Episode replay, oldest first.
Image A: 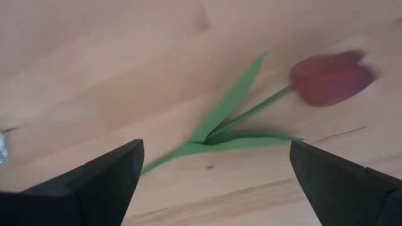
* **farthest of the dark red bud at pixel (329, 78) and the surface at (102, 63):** The surface at (102, 63).
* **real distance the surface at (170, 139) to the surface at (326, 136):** 13 cm.
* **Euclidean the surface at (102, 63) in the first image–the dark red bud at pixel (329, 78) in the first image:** 19 cm.
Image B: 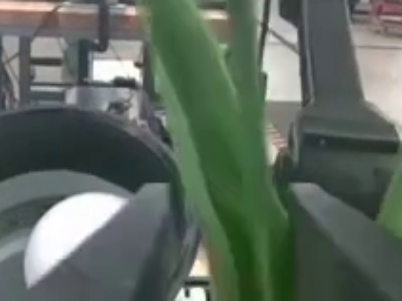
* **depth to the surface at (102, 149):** 25 cm.
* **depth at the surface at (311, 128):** 40 cm.
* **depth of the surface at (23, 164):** 25 cm.
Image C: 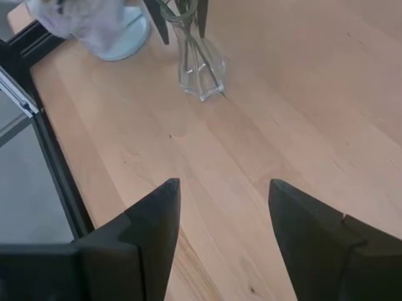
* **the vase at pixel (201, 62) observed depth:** 37 cm.
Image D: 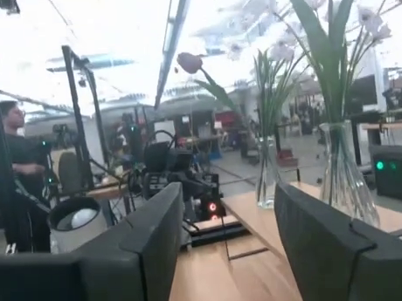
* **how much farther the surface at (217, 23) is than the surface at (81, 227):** 340 cm.
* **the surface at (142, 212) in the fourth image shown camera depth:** 8 cm.
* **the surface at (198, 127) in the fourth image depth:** 454 cm.
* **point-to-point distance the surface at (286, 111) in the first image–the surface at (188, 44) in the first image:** 10 cm.
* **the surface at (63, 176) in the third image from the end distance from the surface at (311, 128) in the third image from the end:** 19 cm.
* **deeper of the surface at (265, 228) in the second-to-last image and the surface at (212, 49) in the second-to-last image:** The surface at (212, 49) in the second-to-last image.
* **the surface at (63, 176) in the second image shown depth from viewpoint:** 26 cm.
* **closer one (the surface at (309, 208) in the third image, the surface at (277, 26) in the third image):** The surface at (309, 208) in the third image.
